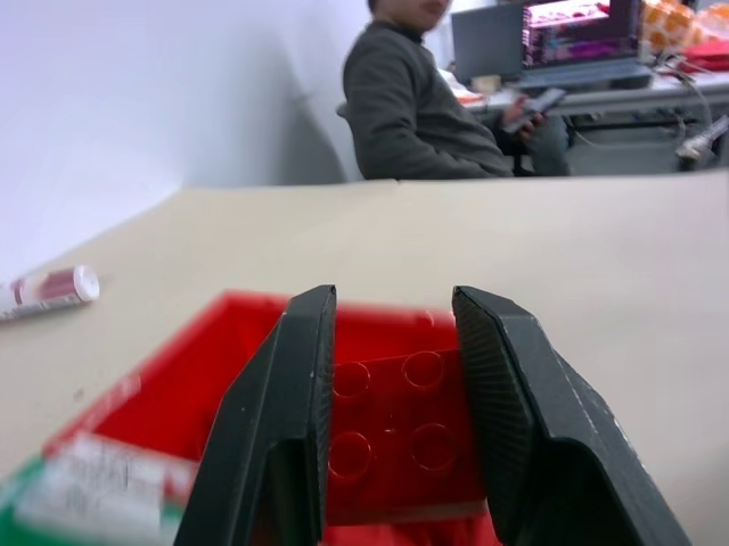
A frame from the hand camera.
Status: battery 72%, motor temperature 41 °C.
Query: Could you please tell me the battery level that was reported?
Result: The reported battery level is 72%.
Query: Find the depth of pixel x=450, y=515. In centimetres, please. Answer in JSON.
Result: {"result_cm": 7.5}
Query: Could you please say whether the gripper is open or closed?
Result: Closed around an object
Query: I'm trying to figure out if pixel x=175, y=372 or pixel x=541, y=356 is closer to the camera. Which? Answer in JSON.
Result: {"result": "pixel x=541, y=356"}
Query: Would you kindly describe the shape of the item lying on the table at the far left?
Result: It is cylindrical, like a short tube.
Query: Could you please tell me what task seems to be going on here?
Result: The gripper seems to be picking up a red studded block from a red box, or putting it in.
Query: Checking: how far is the red block at x=394, y=438 from my camera right now, in centimetres? Answer in JSON.
Result: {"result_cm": 8.1}
